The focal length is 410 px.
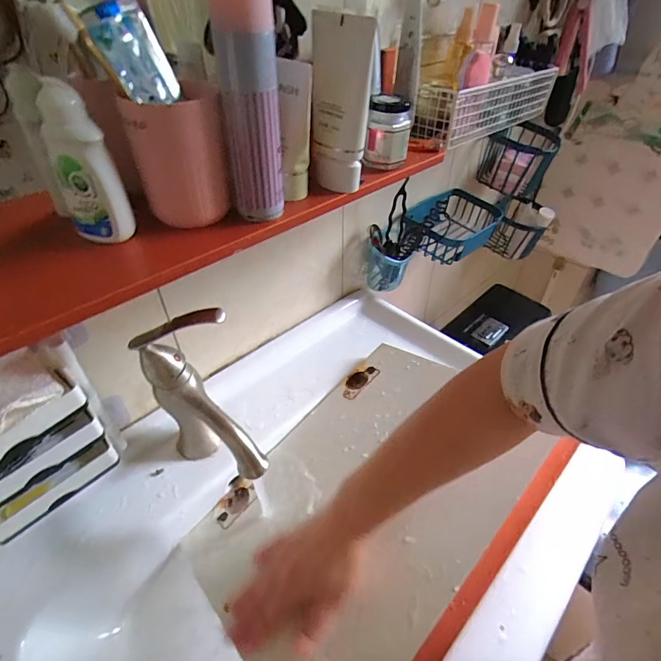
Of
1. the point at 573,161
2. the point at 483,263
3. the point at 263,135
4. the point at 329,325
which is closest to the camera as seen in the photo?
the point at 263,135

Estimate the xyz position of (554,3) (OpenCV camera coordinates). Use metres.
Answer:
(0.354, -0.516, 0.645)

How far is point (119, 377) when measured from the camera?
485 millimetres

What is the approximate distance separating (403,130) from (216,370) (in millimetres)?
397

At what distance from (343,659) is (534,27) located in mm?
906

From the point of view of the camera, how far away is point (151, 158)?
12.82 inches

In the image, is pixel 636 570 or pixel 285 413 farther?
pixel 285 413

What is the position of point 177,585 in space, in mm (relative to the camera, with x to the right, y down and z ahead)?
(-182, 302, 483)

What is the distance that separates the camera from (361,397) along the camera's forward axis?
565 millimetres

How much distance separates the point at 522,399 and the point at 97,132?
1.226 ft

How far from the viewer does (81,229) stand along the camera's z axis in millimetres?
341

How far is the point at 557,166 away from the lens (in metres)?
0.999

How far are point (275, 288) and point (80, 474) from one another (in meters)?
0.327

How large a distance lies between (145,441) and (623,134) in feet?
3.598

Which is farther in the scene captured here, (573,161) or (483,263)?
(483,263)

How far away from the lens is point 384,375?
0.579 metres

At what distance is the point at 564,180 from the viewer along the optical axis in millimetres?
1010

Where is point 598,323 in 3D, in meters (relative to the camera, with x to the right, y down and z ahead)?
(0.174, -0.005, 0.265)

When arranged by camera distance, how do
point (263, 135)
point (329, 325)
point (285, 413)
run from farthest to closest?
point (329, 325) → point (285, 413) → point (263, 135)

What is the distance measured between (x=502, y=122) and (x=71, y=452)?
0.699 meters

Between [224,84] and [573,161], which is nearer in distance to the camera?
[224,84]

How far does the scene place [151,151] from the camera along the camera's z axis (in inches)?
12.67

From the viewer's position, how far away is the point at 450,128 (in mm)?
535
